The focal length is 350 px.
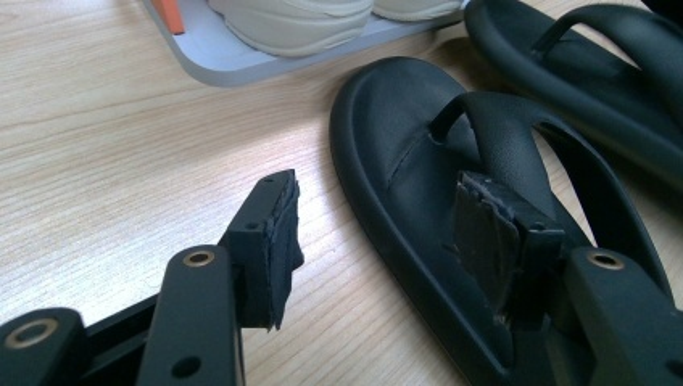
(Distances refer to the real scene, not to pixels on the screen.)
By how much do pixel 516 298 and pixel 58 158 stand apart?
18.1 cm

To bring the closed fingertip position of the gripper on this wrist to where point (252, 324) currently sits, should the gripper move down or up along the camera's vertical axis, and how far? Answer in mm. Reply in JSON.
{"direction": "down", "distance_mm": 28}

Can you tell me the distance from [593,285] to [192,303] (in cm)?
6.9

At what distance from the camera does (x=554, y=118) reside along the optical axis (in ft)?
0.567

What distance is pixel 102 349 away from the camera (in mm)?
61

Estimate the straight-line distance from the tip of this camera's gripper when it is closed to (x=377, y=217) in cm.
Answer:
5.5

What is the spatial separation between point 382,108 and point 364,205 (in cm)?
6.1

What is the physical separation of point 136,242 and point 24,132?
69 millimetres

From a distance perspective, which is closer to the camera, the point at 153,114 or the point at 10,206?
the point at 10,206

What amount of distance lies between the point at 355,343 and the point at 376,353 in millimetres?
11

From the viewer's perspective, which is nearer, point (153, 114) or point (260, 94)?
point (153, 114)

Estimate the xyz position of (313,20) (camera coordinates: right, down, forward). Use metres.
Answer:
(-0.014, -0.086, 0.172)

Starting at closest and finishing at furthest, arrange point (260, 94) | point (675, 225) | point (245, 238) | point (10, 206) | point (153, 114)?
point (245, 238)
point (10, 206)
point (153, 114)
point (260, 94)
point (675, 225)

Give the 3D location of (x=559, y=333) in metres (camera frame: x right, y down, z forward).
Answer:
(0.044, 0.028, 0.069)

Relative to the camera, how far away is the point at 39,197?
14.1cm

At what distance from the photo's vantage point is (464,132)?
20.3cm

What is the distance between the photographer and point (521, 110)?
16.8 centimetres

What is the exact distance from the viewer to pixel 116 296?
0.443 ft

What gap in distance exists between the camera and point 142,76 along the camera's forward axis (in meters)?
0.178

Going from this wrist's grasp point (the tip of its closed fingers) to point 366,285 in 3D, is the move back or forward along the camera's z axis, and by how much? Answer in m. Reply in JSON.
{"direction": "forward", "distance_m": 0.057}

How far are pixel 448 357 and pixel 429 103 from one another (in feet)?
0.457

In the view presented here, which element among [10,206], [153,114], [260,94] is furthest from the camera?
[260,94]

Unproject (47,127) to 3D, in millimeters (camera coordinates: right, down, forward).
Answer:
(-130, -29, 153)

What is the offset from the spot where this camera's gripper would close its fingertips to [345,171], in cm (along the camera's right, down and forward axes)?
(-0.8, -1.3, 6.4)

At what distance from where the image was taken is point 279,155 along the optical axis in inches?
7.23

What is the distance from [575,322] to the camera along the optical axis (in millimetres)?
66
